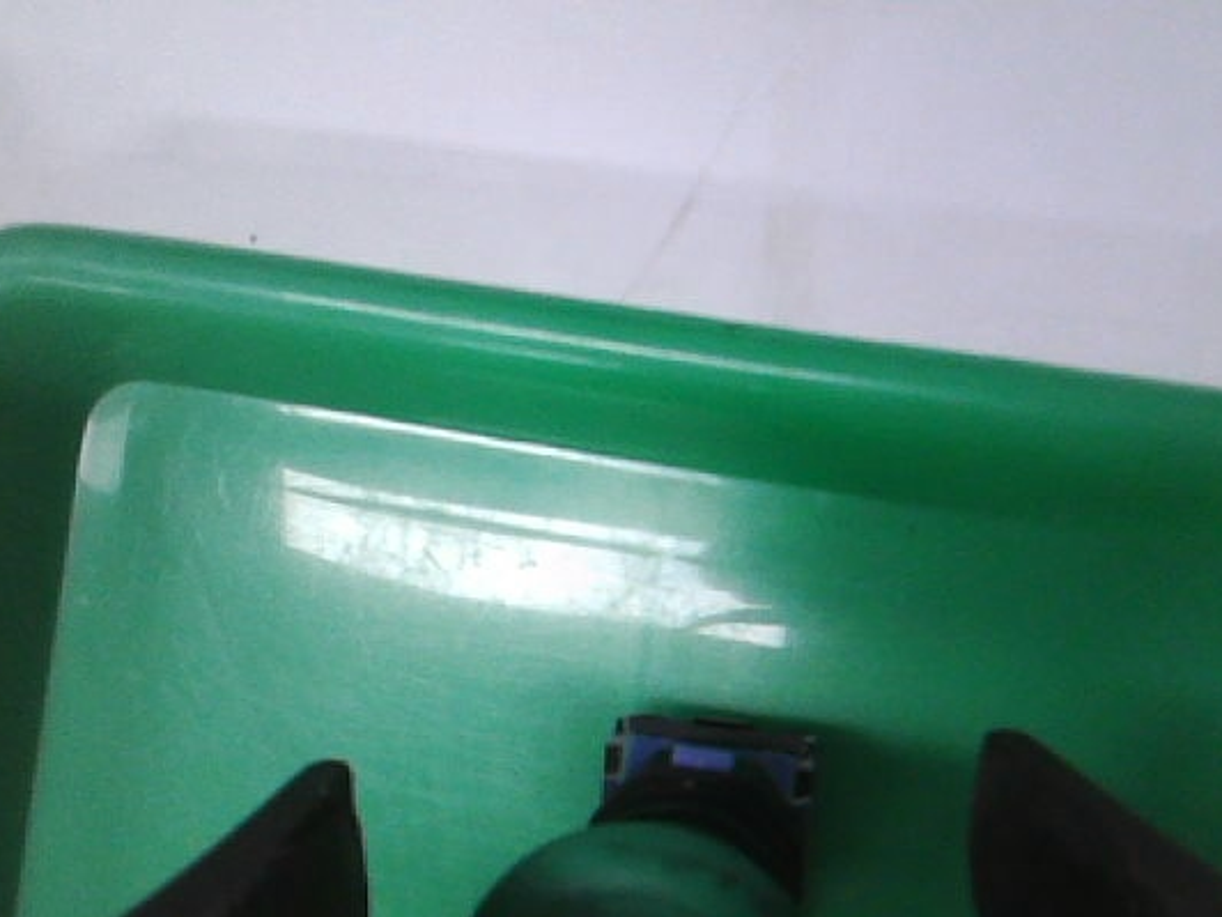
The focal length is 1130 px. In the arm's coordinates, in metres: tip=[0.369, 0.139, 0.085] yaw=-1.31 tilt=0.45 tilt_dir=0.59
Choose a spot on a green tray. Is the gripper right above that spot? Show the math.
Green tray: at (903, 552)
Where the gripper would land: (683, 835)
Error right in the image ~ 0.027 m
Error up in the image ~ 0.031 m
Image right, in the arm's axes = (cos(yaw), sin(yaw)) = (cos(-1.31), sin(-1.31)) = (0.258, -0.966)
Image up, in the arm's axes = (-sin(yaw), cos(yaw)) = (0.966, 0.258)
Move = error right * image right + error up * image up = 0.027 * (0.258, -0.966) + 0.031 * (0.966, 0.258) = (0.037, -0.018) m
New position = tip + move = (0.369, 0.139) + (0.037, -0.018) = (0.406, 0.121) m
Distance to move = sqrt(0.037**2 + (-0.018)**2) = 0.041 m
Lined up (within 0.02 m)? 0.041 >= 0.02, so no
